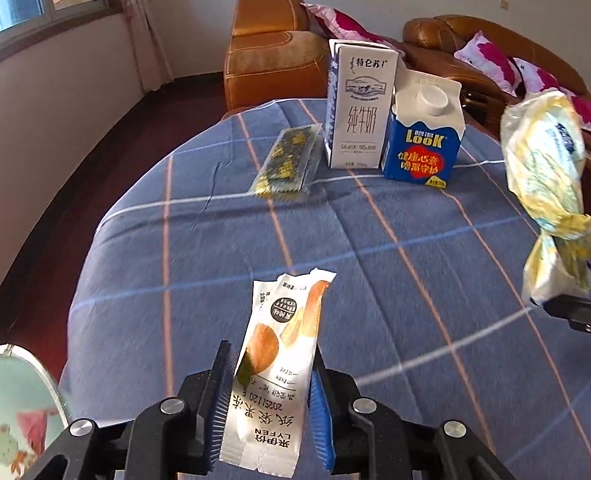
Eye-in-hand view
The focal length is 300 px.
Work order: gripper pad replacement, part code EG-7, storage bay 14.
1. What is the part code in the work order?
EG-7
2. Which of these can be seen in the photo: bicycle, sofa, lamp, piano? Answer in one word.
Sofa
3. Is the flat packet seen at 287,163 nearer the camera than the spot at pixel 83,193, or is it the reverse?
The flat packet seen at 287,163, by the look of it.
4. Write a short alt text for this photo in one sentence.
A black gripper holds a snack packet over a table with a checked blue-grey cloth, with cartons and other packets on it.
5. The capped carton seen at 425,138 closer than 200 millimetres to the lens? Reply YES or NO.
NO.
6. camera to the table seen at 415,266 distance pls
Approximately 223 millimetres.
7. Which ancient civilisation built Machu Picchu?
Machu Picchu was built by the Inca.
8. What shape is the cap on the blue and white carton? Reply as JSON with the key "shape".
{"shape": "round"}
